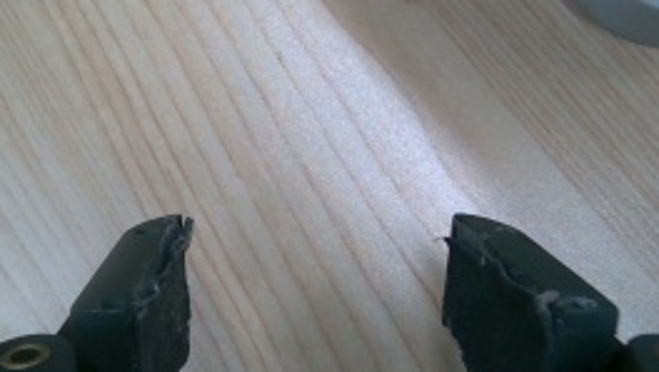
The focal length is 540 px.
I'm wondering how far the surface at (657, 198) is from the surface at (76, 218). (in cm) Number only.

13.3

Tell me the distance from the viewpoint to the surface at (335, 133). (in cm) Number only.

13.1

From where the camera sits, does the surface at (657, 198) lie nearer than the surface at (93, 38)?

Yes.

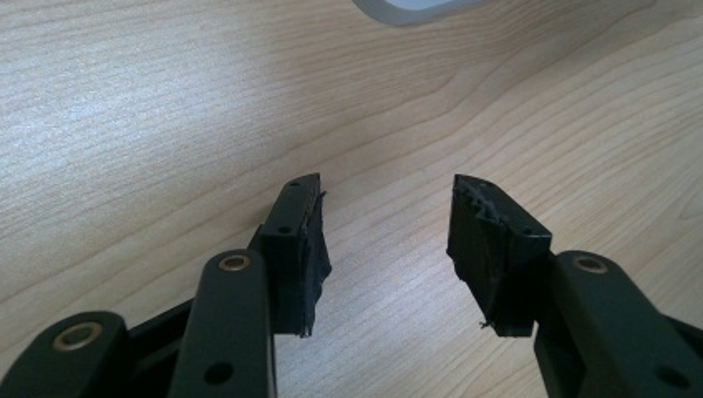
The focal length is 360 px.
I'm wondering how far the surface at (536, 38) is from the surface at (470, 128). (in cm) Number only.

6.0

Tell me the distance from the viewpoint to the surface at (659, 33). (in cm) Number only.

20.7

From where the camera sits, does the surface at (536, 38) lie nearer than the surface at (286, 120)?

No.

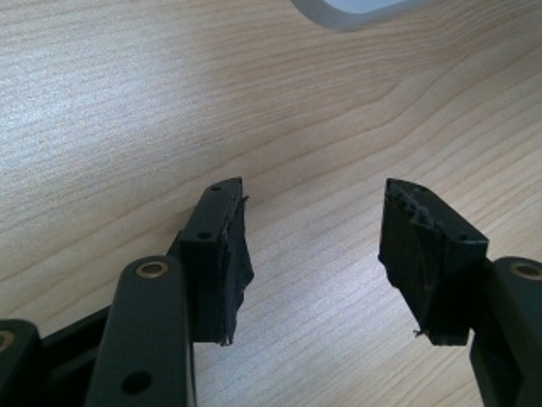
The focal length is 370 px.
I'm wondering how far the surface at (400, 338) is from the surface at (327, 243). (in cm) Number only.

5.5

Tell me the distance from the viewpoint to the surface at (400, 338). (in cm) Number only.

15.1

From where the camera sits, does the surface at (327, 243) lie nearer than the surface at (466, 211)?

Yes.

